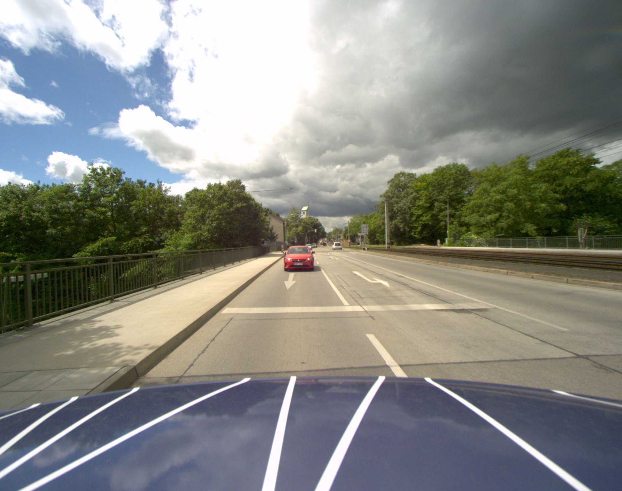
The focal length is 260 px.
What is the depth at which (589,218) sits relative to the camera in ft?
124

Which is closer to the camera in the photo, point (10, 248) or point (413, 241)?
point (10, 248)

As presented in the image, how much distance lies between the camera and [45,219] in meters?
26.1

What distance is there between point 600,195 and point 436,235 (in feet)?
77.9

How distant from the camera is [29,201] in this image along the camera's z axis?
27675mm

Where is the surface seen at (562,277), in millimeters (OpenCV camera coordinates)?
(9039, 1144, 10090)

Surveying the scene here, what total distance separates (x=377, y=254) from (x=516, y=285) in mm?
21576

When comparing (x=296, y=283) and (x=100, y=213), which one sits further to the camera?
(x=100, y=213)

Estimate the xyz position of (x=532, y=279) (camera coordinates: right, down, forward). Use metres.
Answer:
(8.17, 1.28, 10.29)

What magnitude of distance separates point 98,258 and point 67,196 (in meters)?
7.68

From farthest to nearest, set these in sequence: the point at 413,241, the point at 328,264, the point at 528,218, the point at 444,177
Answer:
1. the point at 413,241
2. the point at 444,177
3. the point at 528,218
4. the point at 328,264

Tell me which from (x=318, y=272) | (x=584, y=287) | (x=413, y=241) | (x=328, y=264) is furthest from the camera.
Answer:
(x=413, y=241)

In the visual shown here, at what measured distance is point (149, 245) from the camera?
107 ft

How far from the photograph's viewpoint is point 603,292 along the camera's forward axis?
26.7 feet

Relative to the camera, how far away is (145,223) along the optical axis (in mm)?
31553

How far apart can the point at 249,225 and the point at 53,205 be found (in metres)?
20.7

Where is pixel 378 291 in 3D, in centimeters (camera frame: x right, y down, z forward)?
(231, 159, 923)

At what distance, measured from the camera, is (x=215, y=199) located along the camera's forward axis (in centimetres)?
2956

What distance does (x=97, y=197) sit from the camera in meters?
29.1

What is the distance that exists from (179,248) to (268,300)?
20.7 m

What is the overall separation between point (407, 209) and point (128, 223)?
5163 centimetres

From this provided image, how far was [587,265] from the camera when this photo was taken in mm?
13157
